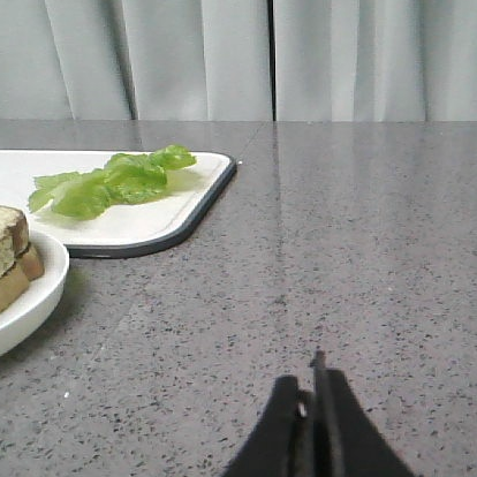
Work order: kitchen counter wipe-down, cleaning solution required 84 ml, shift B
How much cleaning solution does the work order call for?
84 ml

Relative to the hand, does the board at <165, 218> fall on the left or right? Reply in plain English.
It's left for the board at <165, 218>.

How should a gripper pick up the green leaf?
Grip it lightly, because it is soft and can tear or bruise easily.

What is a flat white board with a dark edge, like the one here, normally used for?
It is normally used as a surface for cutting and preparing food.

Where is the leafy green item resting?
The leafy green item is on the white board with the dark edge.

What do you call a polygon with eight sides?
A polygon with eight sides is called an octagon.

